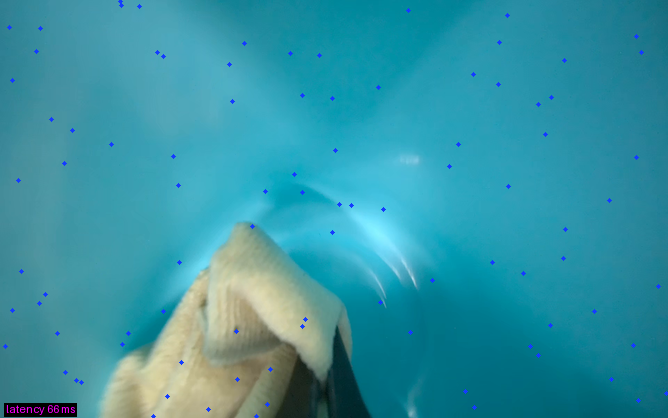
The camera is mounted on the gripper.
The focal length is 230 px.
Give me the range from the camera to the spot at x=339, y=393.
6.0 centimetres
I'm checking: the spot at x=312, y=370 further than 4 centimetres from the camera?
yes
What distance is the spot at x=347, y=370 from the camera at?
6.7 centimetres
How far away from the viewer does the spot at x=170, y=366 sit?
8.6 centimetres
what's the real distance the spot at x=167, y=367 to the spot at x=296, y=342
5.5 centimetres
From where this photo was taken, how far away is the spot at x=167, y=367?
8.6 centimetres
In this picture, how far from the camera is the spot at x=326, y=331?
7.3 centimetres
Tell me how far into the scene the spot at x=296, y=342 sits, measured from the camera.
7.1 centimetres
